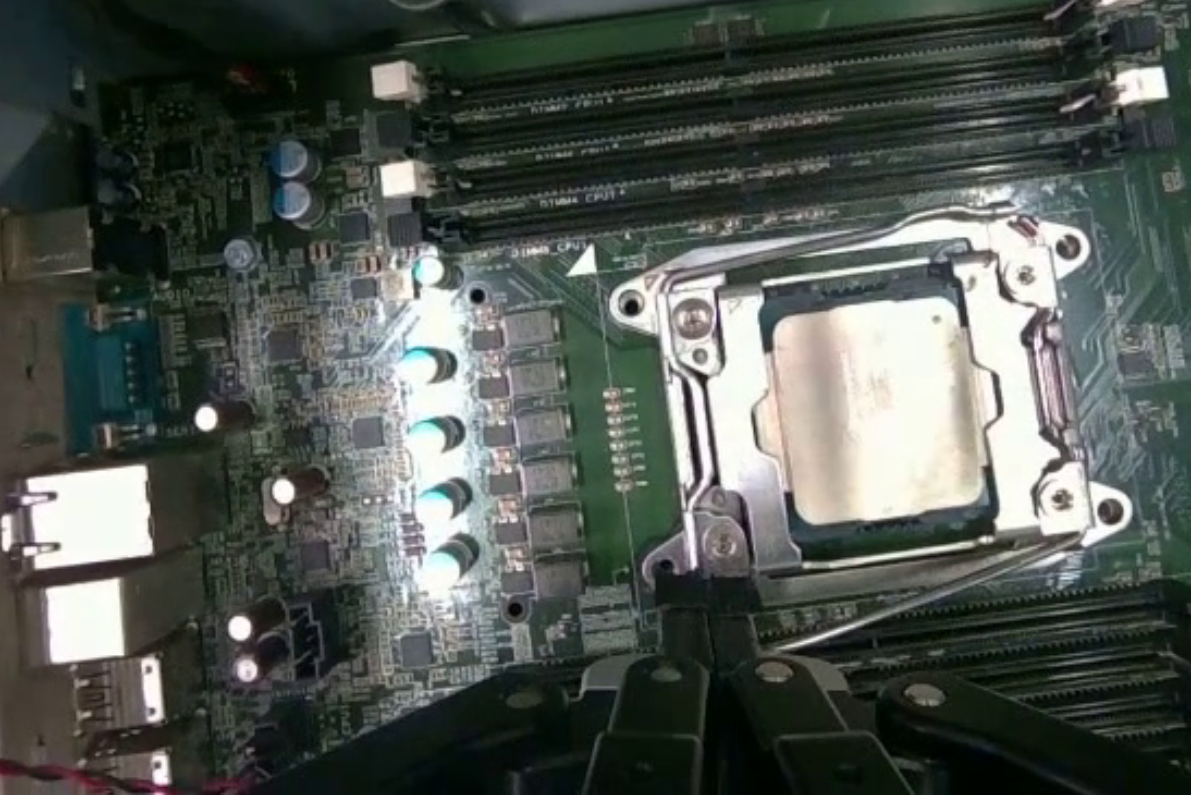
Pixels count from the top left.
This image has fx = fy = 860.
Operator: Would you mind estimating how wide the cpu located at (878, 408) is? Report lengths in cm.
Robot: 4 centimetres
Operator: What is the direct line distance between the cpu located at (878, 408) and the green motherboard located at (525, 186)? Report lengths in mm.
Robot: 88 millimetres
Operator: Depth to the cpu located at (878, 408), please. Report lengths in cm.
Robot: 18 centimetres
